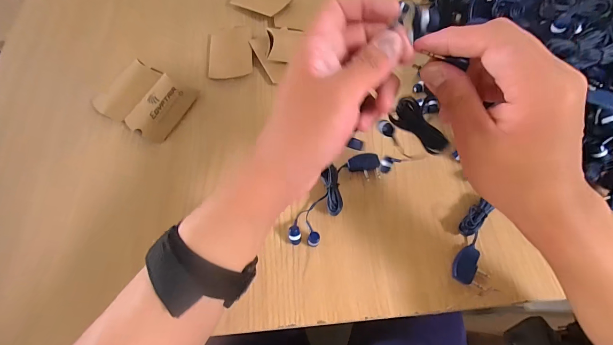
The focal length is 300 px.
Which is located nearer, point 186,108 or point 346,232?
point 346,232

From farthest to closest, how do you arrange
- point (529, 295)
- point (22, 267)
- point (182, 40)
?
point (182, 40)
point (22, 267)
point (529, 295)

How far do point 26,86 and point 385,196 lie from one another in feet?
1.636

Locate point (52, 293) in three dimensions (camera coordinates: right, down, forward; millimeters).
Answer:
(-263, 125, 313)

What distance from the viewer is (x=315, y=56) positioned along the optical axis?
17.6cm

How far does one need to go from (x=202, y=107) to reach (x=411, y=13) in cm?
32.6

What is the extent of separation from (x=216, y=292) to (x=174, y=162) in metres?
0.209

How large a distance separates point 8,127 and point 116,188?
189 millimetres

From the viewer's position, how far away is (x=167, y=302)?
0.175 m

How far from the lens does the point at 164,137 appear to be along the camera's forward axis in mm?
367

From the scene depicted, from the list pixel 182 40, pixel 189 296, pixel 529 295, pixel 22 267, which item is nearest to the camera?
pixel 189 296

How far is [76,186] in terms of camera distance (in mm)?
343

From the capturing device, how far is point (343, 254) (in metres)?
0.301

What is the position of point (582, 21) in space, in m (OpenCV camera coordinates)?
(0.263, -0.144, 0.287)

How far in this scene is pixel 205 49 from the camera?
0.421 m

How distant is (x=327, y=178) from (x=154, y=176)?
0.202m

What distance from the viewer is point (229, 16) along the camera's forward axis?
446 millimetres

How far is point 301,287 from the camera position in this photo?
290mm

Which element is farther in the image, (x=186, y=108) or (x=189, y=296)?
(x=186, y=108)

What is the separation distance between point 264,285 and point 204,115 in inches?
8.65

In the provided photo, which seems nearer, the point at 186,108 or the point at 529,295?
the point at 529,295

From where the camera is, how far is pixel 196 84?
0.393 m

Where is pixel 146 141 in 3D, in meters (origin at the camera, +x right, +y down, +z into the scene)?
(-0.191, -0.037, 0.361)
